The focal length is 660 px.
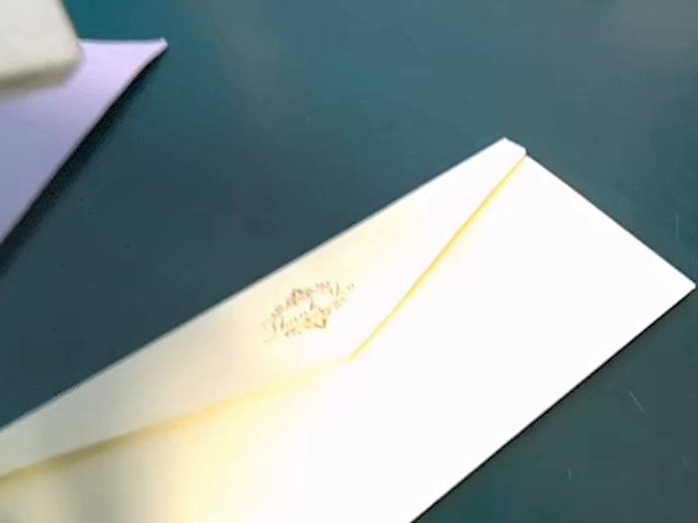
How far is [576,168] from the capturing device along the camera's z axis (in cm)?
27.6

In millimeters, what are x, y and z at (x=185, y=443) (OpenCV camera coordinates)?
(-48, 54, 226)

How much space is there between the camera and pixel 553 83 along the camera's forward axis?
32.4 centimetres

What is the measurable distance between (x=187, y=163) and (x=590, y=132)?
0.608 feet

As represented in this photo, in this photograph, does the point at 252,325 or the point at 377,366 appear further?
the point at 252,325

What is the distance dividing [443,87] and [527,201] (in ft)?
0.312

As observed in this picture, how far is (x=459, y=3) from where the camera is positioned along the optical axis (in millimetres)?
394

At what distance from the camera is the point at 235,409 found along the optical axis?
9.07 inches

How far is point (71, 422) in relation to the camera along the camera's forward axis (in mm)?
242

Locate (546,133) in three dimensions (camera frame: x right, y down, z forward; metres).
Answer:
(0.093, -0.057, 0.297)

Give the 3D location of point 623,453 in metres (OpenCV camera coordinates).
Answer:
(0.083, 0.055, 0.185)

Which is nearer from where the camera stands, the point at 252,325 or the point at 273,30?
the point at 252,325

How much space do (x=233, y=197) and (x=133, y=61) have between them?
0.440ft

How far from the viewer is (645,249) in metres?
0.235

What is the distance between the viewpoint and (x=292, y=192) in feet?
0.992

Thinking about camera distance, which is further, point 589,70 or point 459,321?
point 589,70

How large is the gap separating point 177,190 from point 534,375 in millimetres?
182

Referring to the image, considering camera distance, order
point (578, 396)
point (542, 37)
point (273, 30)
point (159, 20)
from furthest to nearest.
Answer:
point (159, 20) → point (273, 30) → point (542, 37) → point (578, 396)

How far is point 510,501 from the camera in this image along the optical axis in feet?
0.607

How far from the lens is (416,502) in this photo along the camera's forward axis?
7.56 inches

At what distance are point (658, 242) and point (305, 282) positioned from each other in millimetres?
138

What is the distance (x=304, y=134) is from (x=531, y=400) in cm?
17.8

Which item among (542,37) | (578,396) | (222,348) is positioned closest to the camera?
(578,396)
